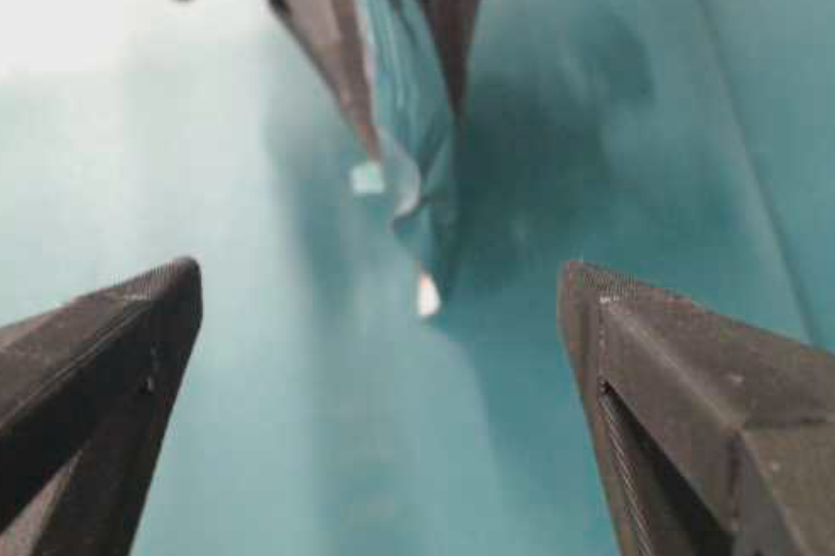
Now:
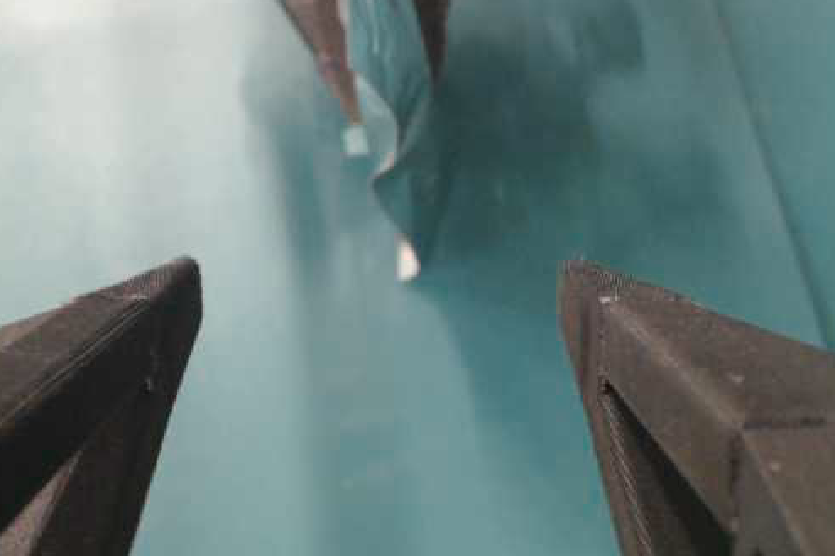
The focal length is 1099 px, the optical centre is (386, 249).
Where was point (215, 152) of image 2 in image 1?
[233, 190]
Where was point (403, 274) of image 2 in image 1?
[423, 310]
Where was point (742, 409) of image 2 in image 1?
on the gripper
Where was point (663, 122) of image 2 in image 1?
[673, 158]
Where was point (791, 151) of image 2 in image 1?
[799, 186]
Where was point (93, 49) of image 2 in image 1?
[111, 89]
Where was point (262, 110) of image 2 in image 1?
[279, 148]
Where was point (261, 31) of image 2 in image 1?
[276, 71]
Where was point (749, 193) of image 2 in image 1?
[759, 227]
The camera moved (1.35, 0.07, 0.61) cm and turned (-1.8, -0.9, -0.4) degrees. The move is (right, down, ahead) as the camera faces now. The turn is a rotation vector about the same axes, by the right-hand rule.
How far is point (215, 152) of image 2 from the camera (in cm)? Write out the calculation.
Match in image 1: (233, 190)
Lens distortion: small
Corrected for the turn = (233, 190) rotated by (1.8, 0.9, 0.4) degrees = (251, 154)
Shift in x = 251 - 215 = 36 px
Pixels from centre = 251 - 386 = -135 px
Depth = (focal length × move right - pixels from centre × move ahead) / shift = (1099 × 1.35 - (-135) × 0.61) / 36 = (1483.65 - (-82.35)) / 36 = 1566 / 36 = 43.5 cm
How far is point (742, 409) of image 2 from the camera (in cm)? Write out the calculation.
Match in image 1: it moves with the camera, so can't triangulate
Depth by eye ≈ 9.2 cm
